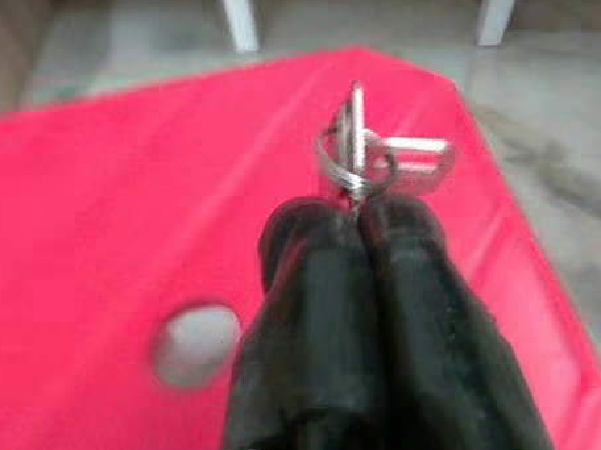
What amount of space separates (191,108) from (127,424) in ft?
0.435

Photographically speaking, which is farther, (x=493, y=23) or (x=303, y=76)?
(x=493, y=23)

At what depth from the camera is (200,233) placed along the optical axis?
0.673 ft

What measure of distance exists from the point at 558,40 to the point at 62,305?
886 millimetres

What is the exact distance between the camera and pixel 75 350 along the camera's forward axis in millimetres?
186

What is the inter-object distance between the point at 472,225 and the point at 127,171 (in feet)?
0.463

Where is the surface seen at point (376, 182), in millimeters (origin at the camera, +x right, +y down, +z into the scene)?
(16, -9, 111)

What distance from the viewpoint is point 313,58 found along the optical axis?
246 mm

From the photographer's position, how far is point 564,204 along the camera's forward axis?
2.276 ft

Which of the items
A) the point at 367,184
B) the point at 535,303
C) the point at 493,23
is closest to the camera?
the point at 367,184

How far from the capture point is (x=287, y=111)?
0.232m

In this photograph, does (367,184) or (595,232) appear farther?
(595,232)

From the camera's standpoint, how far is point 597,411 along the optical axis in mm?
163

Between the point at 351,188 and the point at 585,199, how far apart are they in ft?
2.295

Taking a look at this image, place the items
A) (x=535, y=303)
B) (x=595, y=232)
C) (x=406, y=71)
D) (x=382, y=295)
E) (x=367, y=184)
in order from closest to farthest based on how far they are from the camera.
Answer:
1. (x=382, y=295)
2. (x=367, y=184)
3. (x=535, y=303)
4. (x=406, y=71)
5. (x=595, y=232)

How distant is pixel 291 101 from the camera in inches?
9.24

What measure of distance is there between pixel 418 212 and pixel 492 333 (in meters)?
0.029

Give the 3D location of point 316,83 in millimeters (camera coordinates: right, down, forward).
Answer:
(7, -64, 238)

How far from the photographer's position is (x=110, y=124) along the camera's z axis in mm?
236

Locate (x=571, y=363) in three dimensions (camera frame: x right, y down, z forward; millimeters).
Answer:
(89, 46, 171)

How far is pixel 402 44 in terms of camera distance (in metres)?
0.849

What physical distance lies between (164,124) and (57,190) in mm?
51

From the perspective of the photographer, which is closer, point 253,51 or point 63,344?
point 63,344
